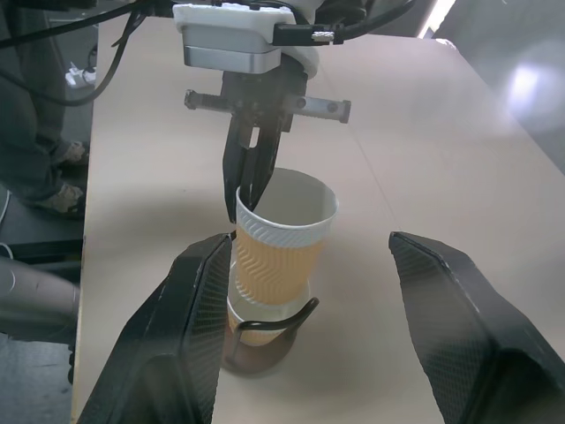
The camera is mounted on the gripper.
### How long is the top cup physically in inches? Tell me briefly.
around 4.0 in

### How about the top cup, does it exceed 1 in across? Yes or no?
yes

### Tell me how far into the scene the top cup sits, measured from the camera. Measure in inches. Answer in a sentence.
I'd estimate 8.4 in.

